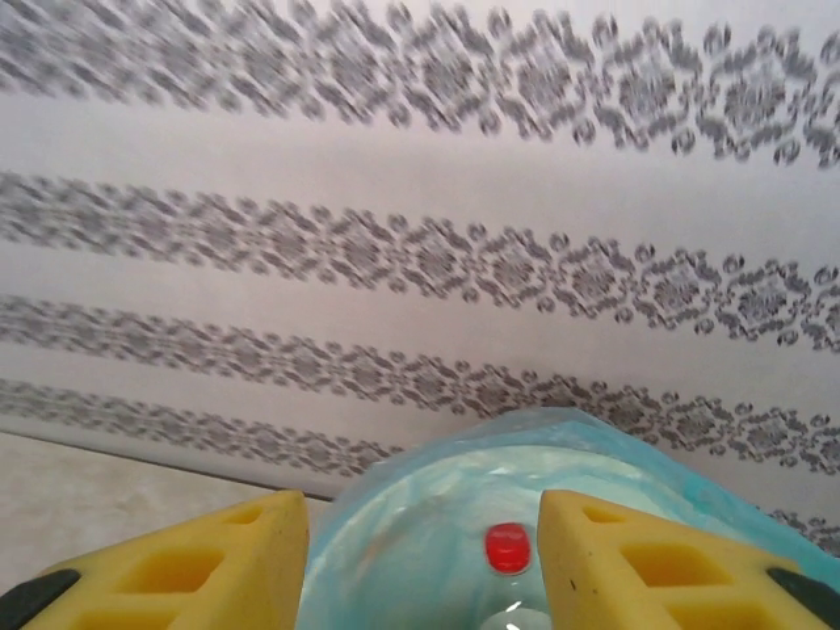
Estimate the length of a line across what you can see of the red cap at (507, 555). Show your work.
Physical size ~ 3.1 cm
Opposite edges: (507, 523), (507, 574)
Size in pixels = 574 - 523 = 51 px
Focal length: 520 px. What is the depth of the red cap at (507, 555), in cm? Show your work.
Depth = focal length * physical size / size in pixels = 520 * 3.1 / 51 = 31.6 cm
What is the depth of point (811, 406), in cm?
41.4
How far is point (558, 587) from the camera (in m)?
0.08
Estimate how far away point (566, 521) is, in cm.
7.7
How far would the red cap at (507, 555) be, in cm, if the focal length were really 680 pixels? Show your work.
Depth = focal length * physical size / size in pixels = 680 * 3.1 / 51 = 41.3 cm
